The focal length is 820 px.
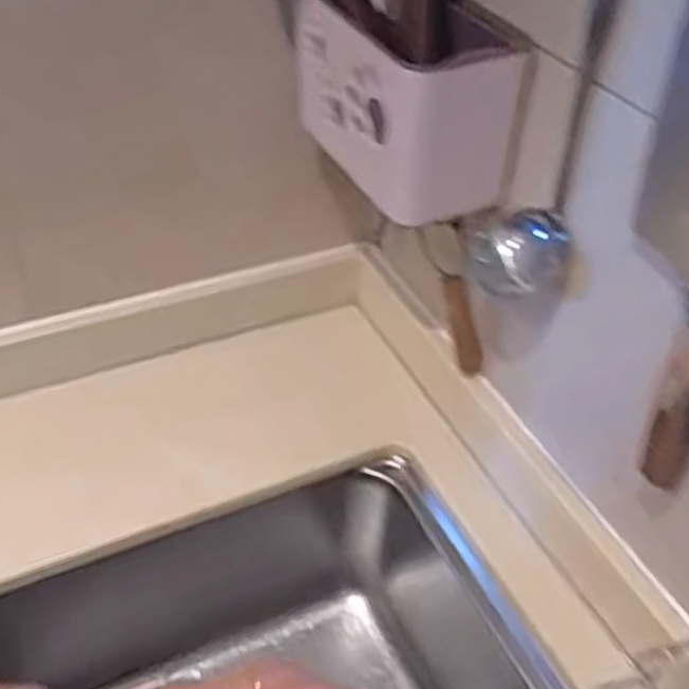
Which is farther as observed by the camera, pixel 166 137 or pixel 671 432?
pixel 166 137

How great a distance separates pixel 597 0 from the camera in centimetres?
47.4

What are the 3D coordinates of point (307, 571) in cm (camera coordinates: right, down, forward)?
(-3.7, 22.9, 85.5)

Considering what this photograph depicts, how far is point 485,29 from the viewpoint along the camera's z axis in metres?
0.600

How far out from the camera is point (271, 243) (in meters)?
0.897

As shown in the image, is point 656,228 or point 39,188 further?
point 39,188

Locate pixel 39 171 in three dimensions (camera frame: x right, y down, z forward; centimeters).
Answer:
(-28.1, -15.9, 75.0)

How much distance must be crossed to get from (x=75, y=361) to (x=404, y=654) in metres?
0.414

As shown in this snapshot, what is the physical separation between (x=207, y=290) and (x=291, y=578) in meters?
0.306

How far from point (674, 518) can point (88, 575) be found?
1.830 feet

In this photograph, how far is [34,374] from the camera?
2.476ft

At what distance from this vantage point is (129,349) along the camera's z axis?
2.572 ft

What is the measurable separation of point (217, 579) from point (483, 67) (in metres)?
0.577

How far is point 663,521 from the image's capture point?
0.560 meters

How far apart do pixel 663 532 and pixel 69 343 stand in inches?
20.22

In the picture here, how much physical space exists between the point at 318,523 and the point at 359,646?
0.120m

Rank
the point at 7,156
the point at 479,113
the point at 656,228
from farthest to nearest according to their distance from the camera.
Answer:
the point at 7,156, the point at 479,113, the point at 656,228

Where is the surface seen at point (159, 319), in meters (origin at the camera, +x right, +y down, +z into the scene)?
(-0.174, -0.024, 0.778)

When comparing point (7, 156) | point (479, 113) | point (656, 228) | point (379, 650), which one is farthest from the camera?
point (379, 650)

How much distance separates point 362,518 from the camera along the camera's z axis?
30.64 inches

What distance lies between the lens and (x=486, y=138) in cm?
55.4

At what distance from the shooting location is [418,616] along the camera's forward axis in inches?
31.16
